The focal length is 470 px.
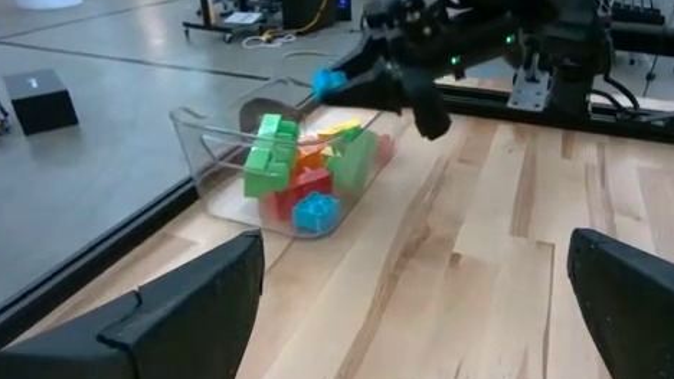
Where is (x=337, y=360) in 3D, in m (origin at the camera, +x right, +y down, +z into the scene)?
(0.001, 0.116, 0.323)

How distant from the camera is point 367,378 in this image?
30.9 cm

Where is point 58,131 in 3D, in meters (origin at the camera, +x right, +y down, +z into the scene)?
(-1.617, -0.341, 2.846)

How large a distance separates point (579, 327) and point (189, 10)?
5502 mm

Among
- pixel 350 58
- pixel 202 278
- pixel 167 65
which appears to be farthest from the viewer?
pixel 167 65

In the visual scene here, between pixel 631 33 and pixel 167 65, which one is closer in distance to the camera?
pixel 631 33

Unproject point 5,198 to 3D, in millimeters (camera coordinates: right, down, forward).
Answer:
(-1505, 35, 2256)

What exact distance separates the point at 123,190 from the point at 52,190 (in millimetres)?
334

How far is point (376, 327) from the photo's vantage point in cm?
34.6

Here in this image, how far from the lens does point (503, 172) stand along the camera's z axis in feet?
1.75

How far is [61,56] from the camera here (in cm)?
406.1

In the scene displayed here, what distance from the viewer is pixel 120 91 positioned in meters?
3.36

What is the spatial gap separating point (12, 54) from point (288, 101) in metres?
4.44

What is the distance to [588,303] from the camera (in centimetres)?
9.5

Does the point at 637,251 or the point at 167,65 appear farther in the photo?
the point at 167,65

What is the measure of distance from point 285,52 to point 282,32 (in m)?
0.53

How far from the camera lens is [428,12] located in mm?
404

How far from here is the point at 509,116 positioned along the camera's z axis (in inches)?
25.77

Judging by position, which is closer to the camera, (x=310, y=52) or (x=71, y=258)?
(x=71, y=258)

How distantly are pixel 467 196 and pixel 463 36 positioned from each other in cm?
16.6

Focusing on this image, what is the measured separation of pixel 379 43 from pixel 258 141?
0.524 feet

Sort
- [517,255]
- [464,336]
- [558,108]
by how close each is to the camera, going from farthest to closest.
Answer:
[558,108], [517,255], [464,336]

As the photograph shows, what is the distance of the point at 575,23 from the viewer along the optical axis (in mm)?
540
